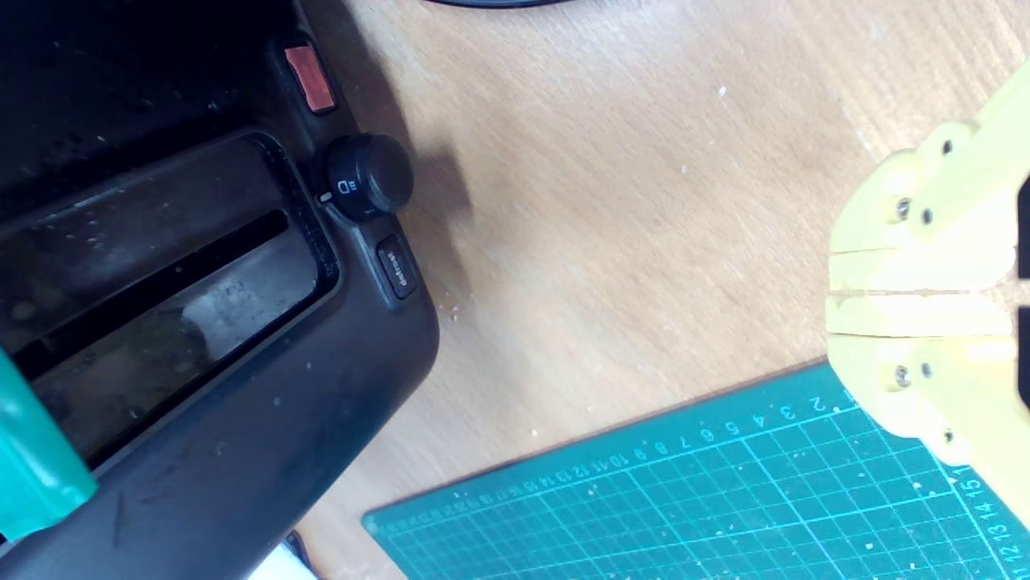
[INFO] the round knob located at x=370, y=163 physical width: 4 cm
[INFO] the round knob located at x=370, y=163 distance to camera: 25 cm
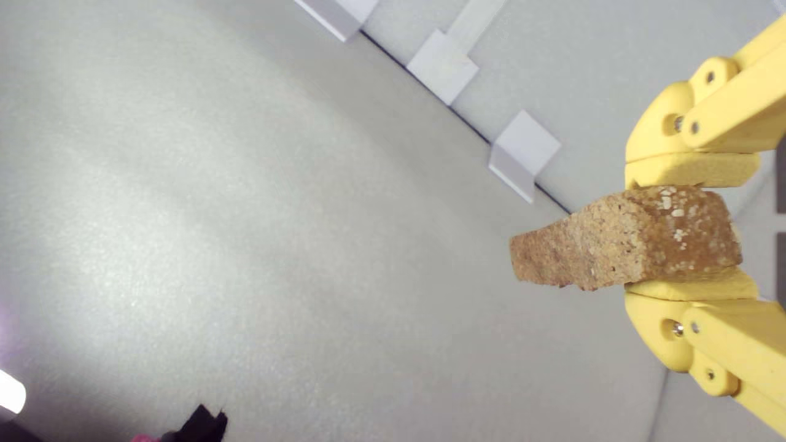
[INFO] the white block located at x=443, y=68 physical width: 7 cm
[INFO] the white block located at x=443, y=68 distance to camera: 59 cm
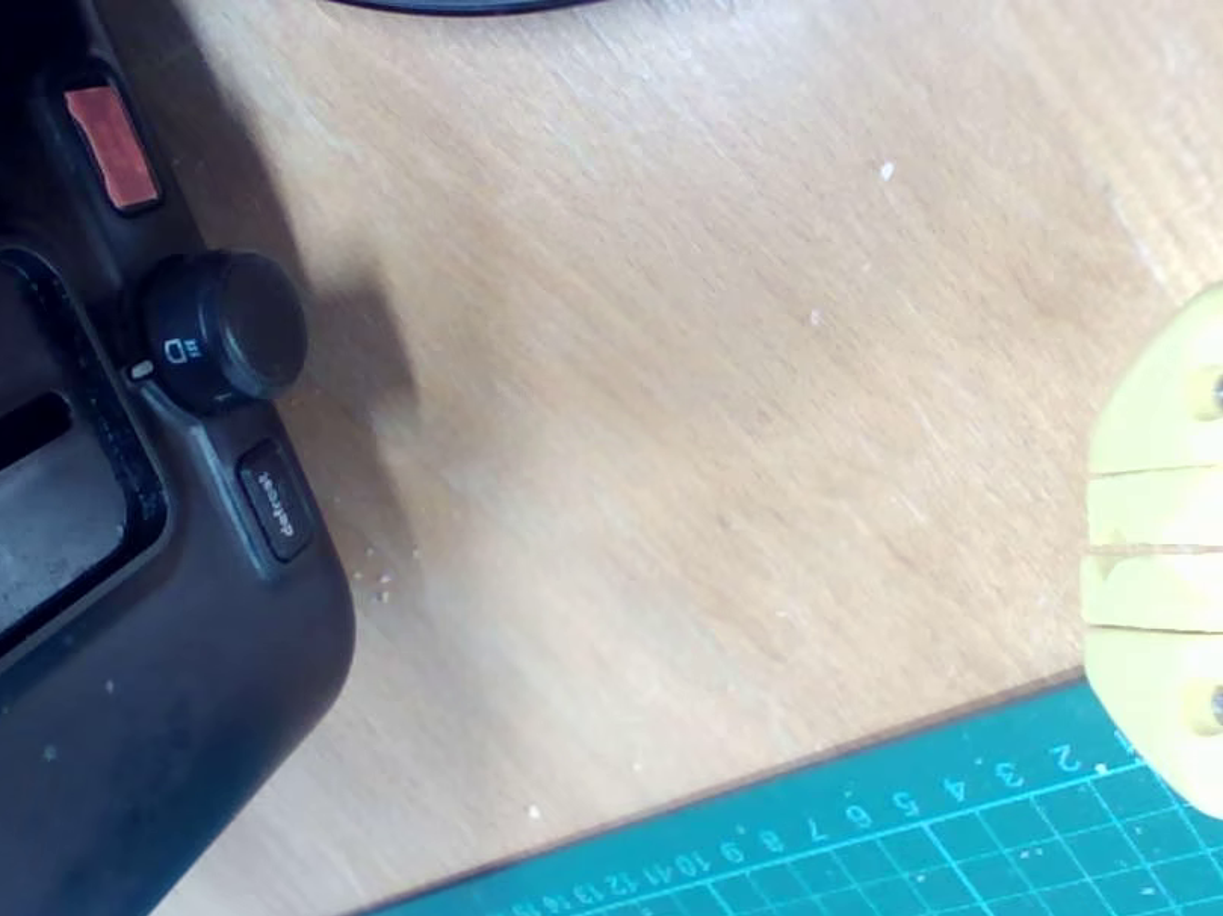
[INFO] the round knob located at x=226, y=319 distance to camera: 24 cm
